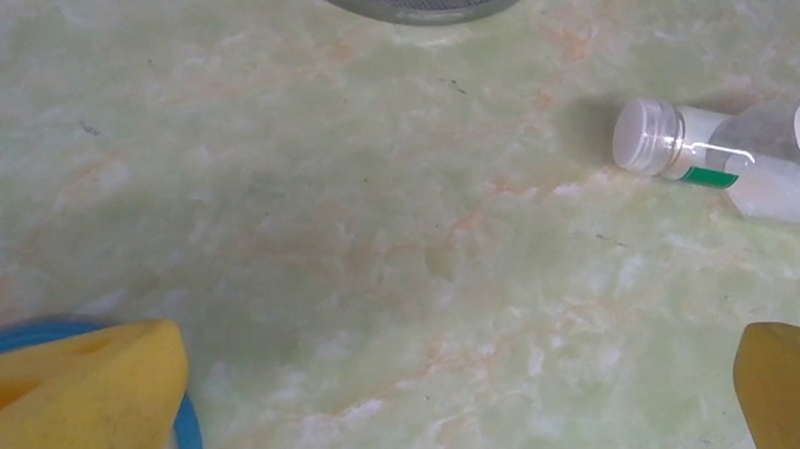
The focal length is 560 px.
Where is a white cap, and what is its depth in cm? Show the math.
Pixel: (648, 127)
Opposite edges: (647, 99), (647, 174)
Size in pixels = 174 - 99 = 75 px
True size ~ 4.0 cm
Distance from the camera = focal length * true size / size in pixels = 560 * 4.0 / 75 = 29.9 cm
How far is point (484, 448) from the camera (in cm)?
24.3
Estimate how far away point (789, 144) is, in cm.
27.7
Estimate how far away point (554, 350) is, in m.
0.27
